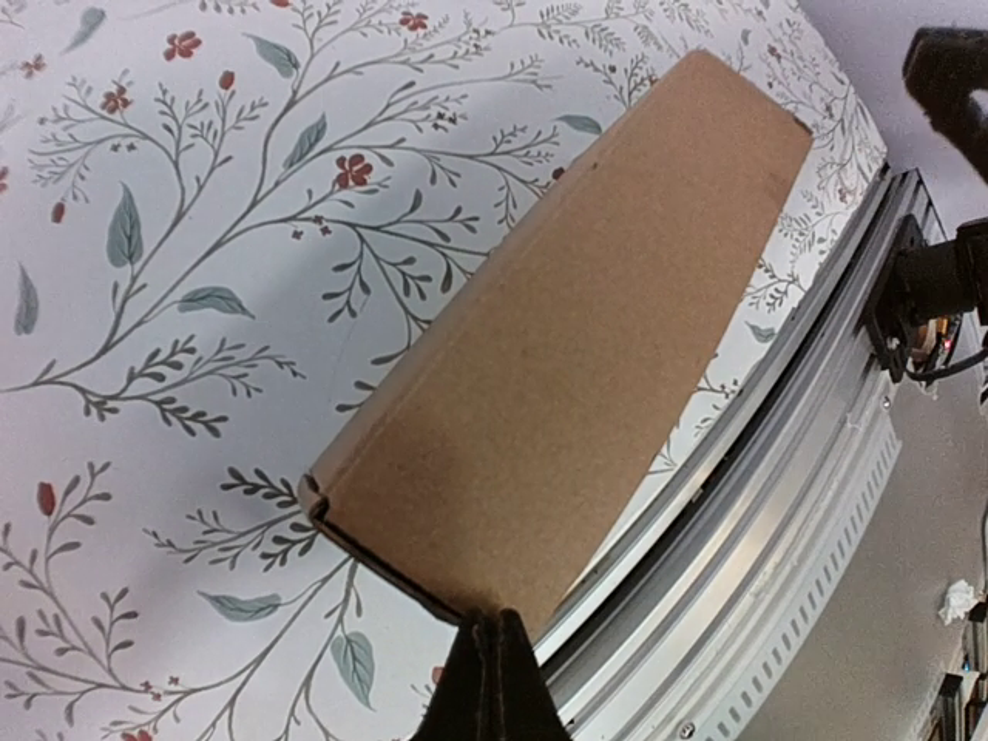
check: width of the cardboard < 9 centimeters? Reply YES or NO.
YES
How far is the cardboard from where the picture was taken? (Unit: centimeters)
9.6
